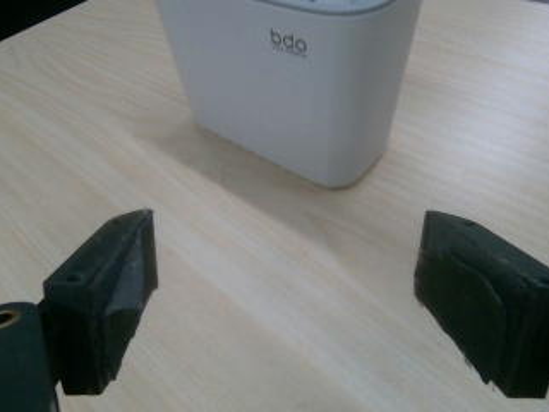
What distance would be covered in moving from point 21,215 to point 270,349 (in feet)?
0.633

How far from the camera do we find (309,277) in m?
0.203

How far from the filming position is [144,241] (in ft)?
0.293

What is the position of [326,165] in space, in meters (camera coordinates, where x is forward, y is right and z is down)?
(0.219, 0.030, -0.023)

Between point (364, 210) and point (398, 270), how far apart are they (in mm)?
42

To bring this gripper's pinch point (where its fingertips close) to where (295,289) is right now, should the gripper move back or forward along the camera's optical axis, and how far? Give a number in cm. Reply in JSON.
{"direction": "forward", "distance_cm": 8.6}

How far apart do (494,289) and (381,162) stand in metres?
0.184

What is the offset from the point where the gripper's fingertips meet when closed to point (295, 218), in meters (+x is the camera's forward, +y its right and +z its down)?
(0.114, 0.011, 0.001)

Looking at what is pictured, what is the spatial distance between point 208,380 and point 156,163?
15.6cm

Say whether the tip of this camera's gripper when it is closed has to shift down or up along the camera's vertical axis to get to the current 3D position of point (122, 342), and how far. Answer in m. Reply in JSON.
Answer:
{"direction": "down", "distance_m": 0.022}

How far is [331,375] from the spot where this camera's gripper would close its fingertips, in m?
0.095

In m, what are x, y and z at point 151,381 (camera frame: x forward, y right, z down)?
(0.174, -0.059, 0.084)

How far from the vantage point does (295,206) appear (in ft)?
0.765

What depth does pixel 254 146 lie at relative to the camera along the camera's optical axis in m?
0.250

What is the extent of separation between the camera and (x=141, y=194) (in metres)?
0.248

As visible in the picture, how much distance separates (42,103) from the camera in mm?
325

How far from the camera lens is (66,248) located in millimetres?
225

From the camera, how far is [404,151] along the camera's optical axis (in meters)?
0.256

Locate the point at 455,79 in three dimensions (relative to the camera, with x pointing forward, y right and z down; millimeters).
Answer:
(302, 142, -100)

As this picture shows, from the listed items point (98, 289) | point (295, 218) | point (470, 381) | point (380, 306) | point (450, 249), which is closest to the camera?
point (98, 289)

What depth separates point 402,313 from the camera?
188 millimetres

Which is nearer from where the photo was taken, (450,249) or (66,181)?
(450,249)

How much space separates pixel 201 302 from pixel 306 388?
68 millimetres

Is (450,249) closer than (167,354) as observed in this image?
Yes

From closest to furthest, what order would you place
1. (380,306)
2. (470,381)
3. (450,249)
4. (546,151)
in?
(450,249)
(470,381)
(380,306)
(546,151)

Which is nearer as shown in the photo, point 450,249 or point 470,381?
point 450,249

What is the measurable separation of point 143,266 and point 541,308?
0.081m
